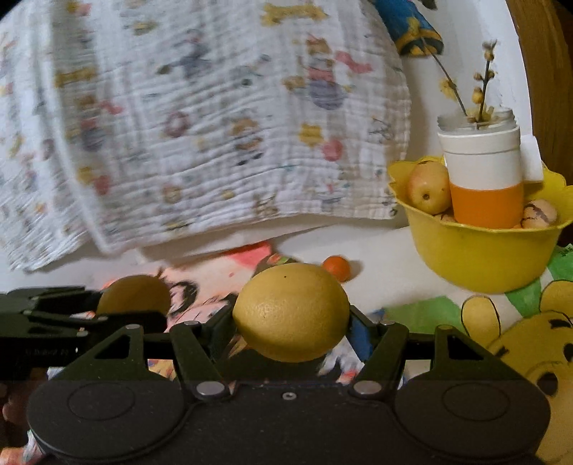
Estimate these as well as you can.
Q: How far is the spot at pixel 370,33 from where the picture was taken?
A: ~0.205 m
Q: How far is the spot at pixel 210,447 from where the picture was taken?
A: ~0.036 m
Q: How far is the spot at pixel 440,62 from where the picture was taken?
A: ~0.240 m
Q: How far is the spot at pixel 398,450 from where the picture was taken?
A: ~0.035 m
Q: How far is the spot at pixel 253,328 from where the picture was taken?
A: ~0.116 m
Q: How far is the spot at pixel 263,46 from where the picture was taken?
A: ~0.233 m
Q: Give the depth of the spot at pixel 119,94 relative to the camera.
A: ~0.258 m
